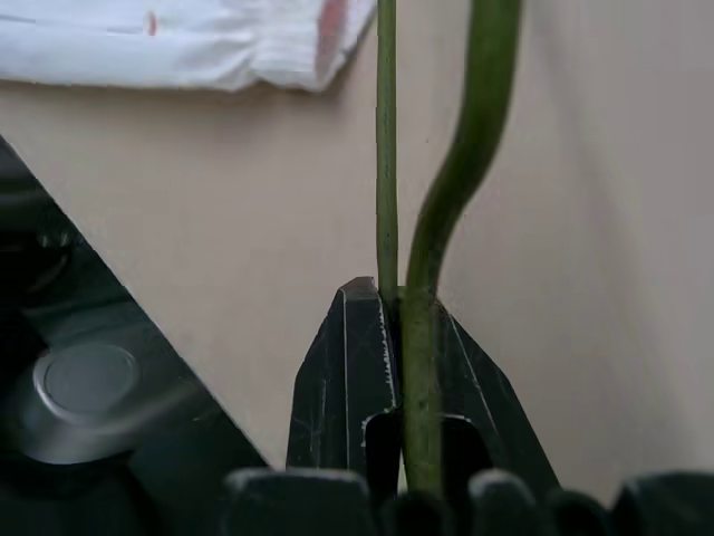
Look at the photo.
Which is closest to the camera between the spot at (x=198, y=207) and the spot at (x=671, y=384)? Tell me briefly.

The spot at (x=671, y=384) is nearer.

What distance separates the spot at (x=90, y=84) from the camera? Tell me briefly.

I'd estimate 20 cm.

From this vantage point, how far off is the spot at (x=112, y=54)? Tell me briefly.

That's 20 cm.

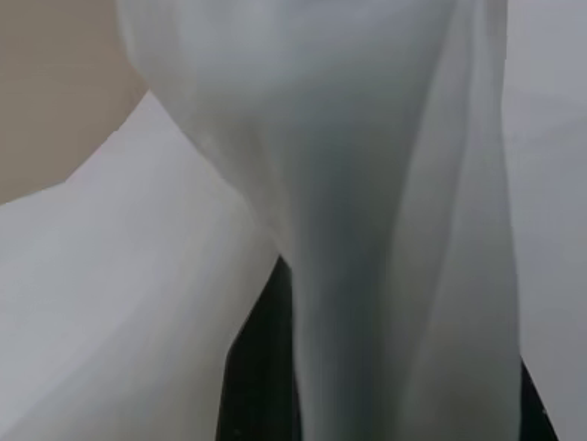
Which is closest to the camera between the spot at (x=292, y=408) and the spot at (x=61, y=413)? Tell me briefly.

The spot at (x=292, y=408) is nearer.

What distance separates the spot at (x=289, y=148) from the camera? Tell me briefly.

I'd estimate 8 cm.

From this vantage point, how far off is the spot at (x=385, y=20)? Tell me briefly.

That's 8 cm.

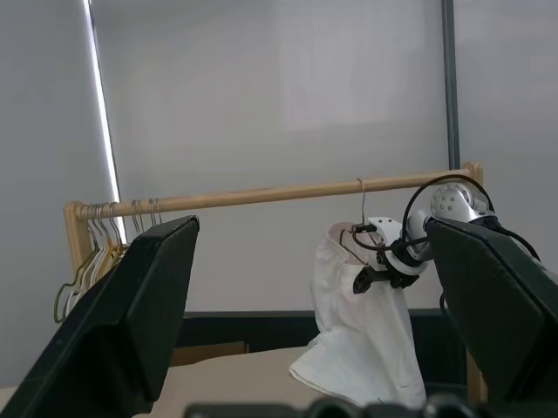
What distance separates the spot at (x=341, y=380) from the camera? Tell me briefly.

I'd estimate 57 cm.

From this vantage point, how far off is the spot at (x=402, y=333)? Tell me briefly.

That's 52 cm.

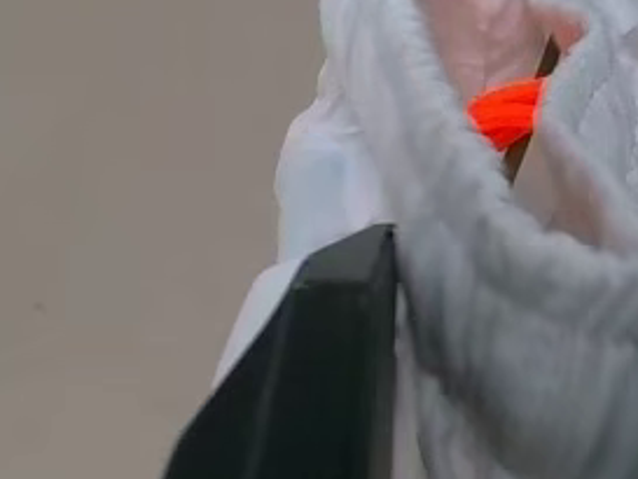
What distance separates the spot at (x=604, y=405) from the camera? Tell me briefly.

I'd estimate 8 cm.

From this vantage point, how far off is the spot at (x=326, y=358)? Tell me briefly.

That's 7 cm.

